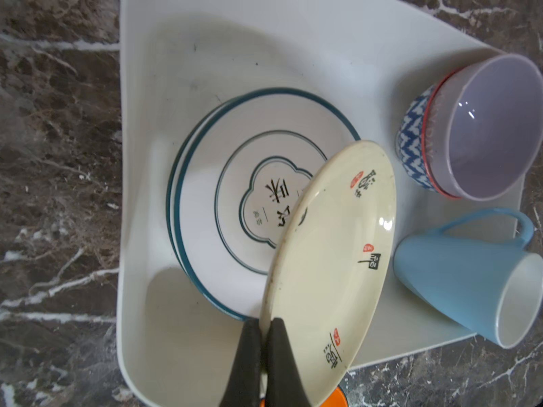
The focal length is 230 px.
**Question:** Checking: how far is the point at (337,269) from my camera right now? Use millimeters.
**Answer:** 168 mm

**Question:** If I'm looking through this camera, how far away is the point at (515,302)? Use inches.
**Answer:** 9.4 in

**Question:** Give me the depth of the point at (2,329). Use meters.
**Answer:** 0.153 m

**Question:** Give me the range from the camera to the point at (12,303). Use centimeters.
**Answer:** 15.4 cm

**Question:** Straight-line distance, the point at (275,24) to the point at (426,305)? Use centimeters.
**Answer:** 31.9 cm

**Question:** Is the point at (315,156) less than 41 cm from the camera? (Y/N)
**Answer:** Y

